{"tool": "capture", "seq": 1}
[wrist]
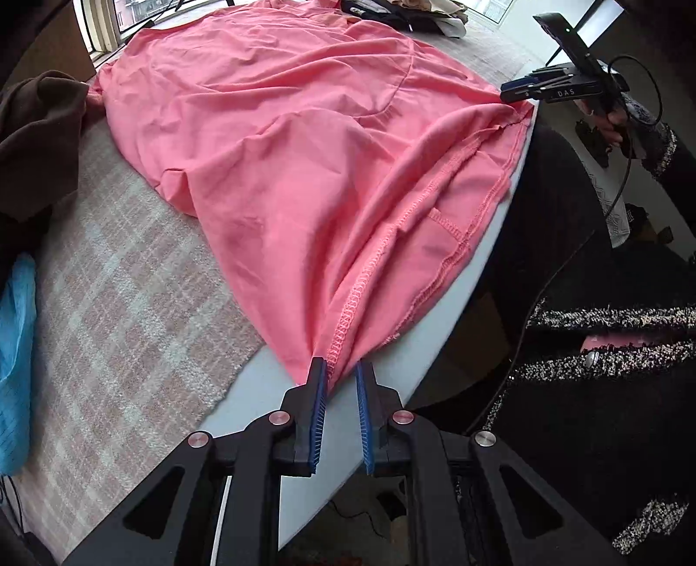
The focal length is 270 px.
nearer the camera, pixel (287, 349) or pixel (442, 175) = pixel (287, 349)
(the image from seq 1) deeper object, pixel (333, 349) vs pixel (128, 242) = pixel (128, 242)
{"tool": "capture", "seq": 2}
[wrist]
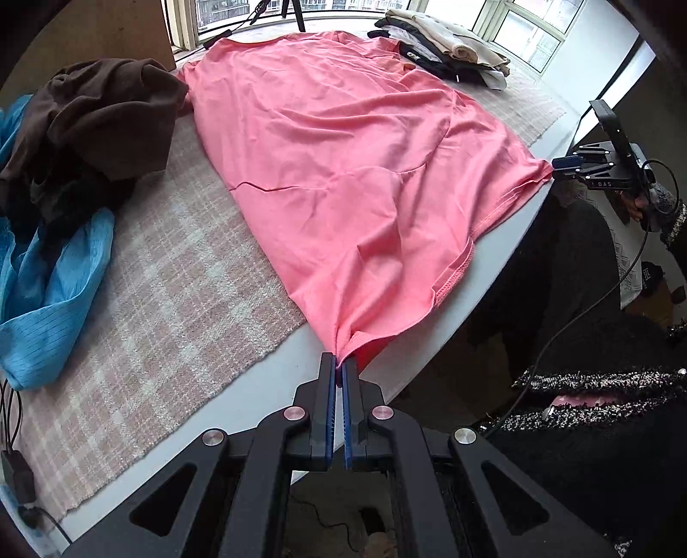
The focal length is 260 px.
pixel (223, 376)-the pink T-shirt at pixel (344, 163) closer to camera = pixel (223, 376)
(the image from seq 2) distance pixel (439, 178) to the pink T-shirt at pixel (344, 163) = 10.6 centimeters
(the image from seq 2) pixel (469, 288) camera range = 23.2 centimeters
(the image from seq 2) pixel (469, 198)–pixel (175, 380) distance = 33.3 centimeters
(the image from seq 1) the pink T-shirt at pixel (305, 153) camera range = 16.8 centimeters
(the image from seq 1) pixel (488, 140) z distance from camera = 21.2 centimeters
